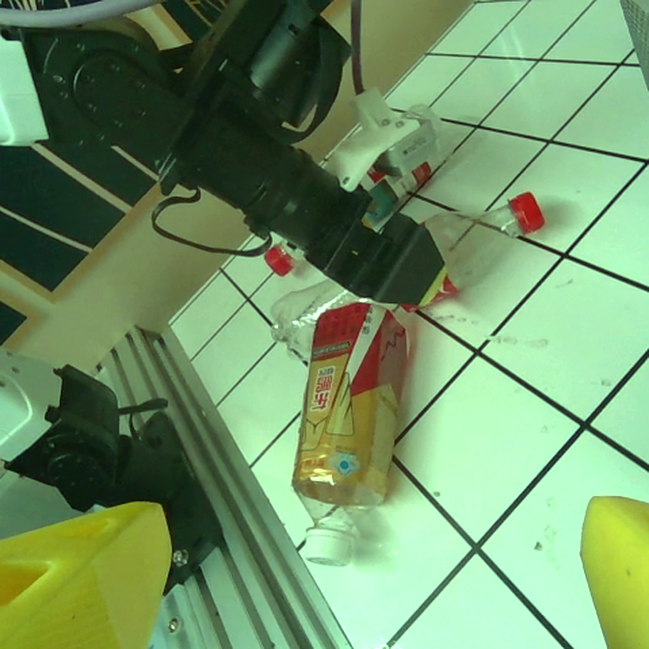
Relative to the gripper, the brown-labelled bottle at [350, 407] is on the left.
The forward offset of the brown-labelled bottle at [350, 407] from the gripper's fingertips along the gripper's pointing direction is 23.0 cm.
